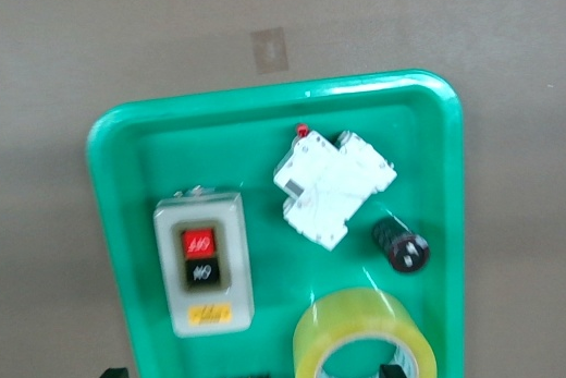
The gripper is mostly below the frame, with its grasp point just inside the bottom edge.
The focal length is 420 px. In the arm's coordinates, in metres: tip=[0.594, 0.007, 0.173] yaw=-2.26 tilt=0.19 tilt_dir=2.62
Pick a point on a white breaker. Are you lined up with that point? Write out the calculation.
White breaker: at (327, 180)
Where the gripper would land: (262, 230)
Offset right in the picture ≈ 0.047 m
Offset up in the picture ≈ 0.047 m
Picture right, in the arm's axes = (cos(yaw), sin(yaw)) = (cos(-2.26), sin(-2.26)) = (-0.636, -0.772)
Picture up, in the arm's axes = (-sin(yaw), cos(yaw)) = (0.772, -0.636)
Move = offset right × picture right + offset up × picture up = 0.047 × (-0.636, -0.772) + 0.047 × (0.772, -0.636) = (0.006, -0.066) m
New position = tip + move = (0.594, 0.007) + (0.006, -0.066) = (0.600, -0.059) m
Length of the move = √(0.006² + (-0.066)²) = 0.066 m
Lined up (within 0.02 m)? 0.066 ≥ 0.02, so no
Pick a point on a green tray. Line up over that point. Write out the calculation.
Green tray: at (157, 147)
Where the gripper would land: (262, 230)
Offset right in the picture ≈ -0.077 m
Offset up in the picture ≈ 0.068 m
Picture right, in the arm's axes = (cos(yaw), sin(yaw)) = (cos(-2.26), sin(-2.26)) = (-0.636, -0.772)
Picture up, in the arm's axes = (-sin(yaw), cos(yaw)) = (0.772, -0.636)
Move = offset right × picture right + offset up × picture up = -0.077 × (-0.636, -0.772) + 0.068 × (0.772, -0.636) = (0.101, 0.016) m
New position = tip + move = (0.594, 0.007) + (0.101, 0.016) = (0.695, 0.023) m
Length of the move = √(0.101² + 0.016²) = 0.102 m
Already lined up (within 0.02 m)? 0.102 ≥ 0.02, so no
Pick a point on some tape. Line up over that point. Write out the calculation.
Tape: at (353, 318)
Where the gripper would land: (262, 230)
Offset right in the picture ≈ 0.067 m
Offset up in the picture ≈ -0.058 m
Picture right, in the arm's axes = (cos(yaw), sin(yaw)) = (cos(-2.26), sin(-2.26)) = (-0.636, -0.772)
Picture up, in the arm's axes = (-sin(yaw), cos(yaw)) = (0.772, -0.636)
Move = offset right × picture right + offset up × picture up = 0.067 × (-0.636, -0.772) + (-0.058) × (0.772, -0.636) = (-0.087, -0.015) m
New position = tip + move = (0.594, 0.007) + (-0.087, -0.015) = (0.507, -0.008) m
Length of the move = √((-0.087)² + (-0.015)²) = 0.088 m
Already lined up (within 0.02 m)? 0.088 ≥ 0.02, so no
